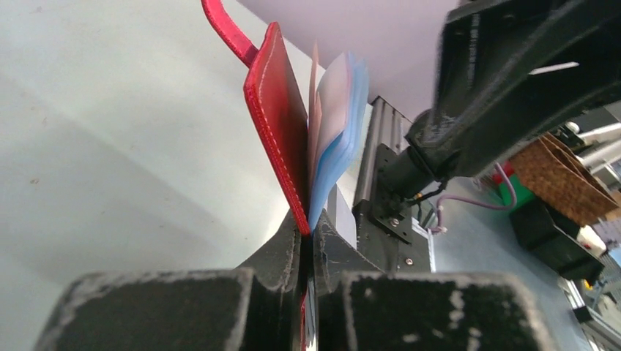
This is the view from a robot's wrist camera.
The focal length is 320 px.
**Question:** Can you tell me which is farther away, the spot at (187, 87) or the spot at (510, 212)?
**Answer:** the spot at (510, 212)

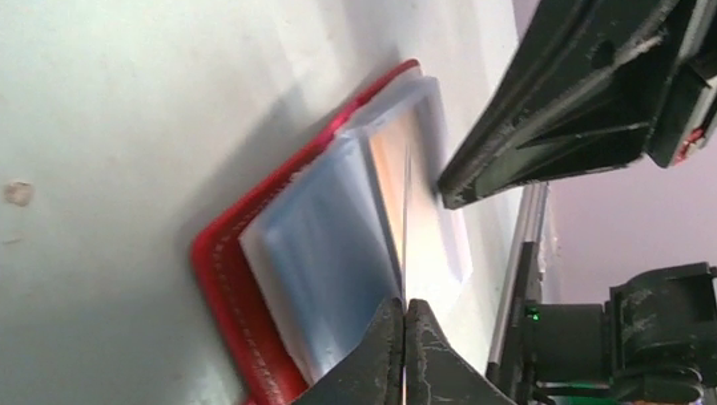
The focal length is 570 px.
**Question:** Can you tell me which is farther away, the spot at (668, 15) or the spot at (75, 133)?
**Answer:** the spot at (668, 15)

